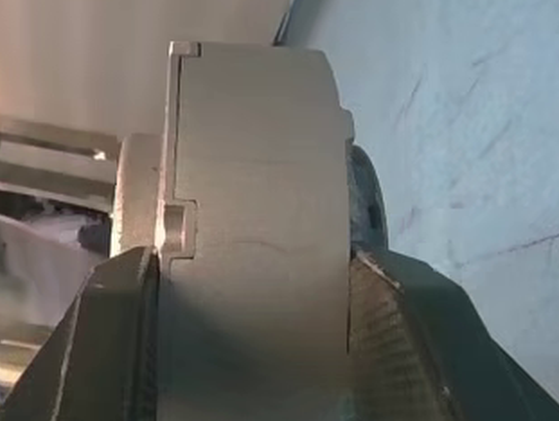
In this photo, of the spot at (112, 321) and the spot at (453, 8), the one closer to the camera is the spot at (112, 321).
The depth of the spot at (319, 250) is 9.4 cm.
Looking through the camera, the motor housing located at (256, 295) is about 9.1 cm away.
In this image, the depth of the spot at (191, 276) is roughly 9.0 cm.
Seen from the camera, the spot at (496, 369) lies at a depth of 7.2 cm.
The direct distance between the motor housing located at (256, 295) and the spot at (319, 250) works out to 1.0 cm.
